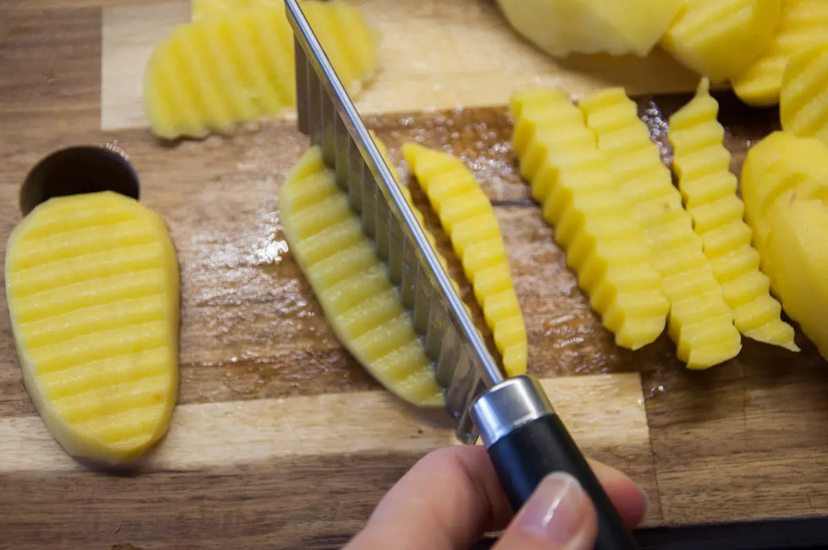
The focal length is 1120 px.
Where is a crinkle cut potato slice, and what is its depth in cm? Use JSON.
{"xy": [95, 323], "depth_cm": 32.7}
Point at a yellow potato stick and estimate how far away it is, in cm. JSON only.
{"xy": [663, 232], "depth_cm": 34.5}
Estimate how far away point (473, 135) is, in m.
0.369
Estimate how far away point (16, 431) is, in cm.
32.7
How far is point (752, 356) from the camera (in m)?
0.344
